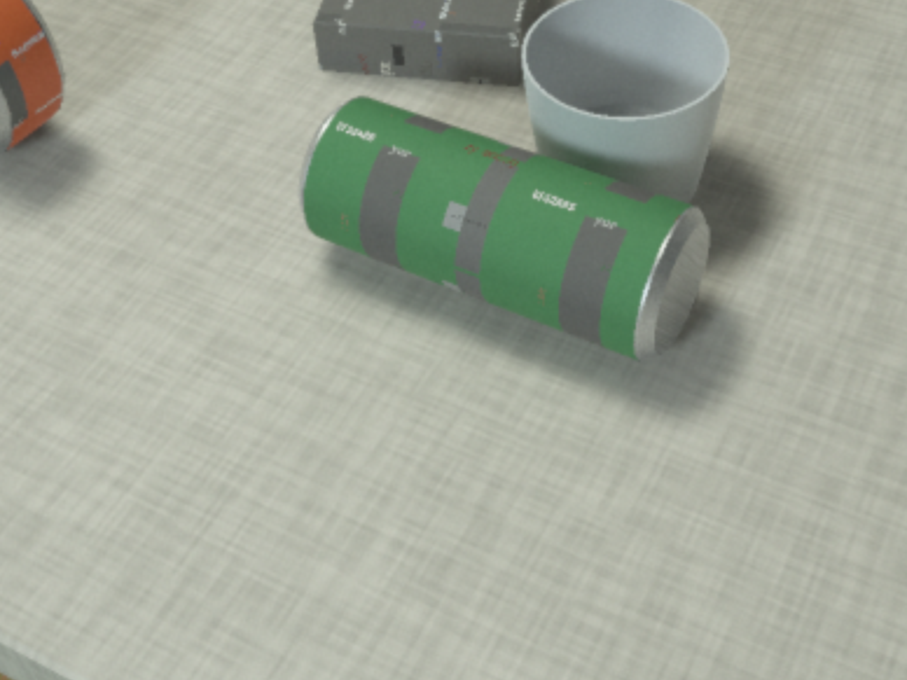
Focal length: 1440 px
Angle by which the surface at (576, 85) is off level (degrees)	82
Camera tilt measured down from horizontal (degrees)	50
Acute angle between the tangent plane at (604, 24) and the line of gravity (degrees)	5
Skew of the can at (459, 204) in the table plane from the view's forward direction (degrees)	57
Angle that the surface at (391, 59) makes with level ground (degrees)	90
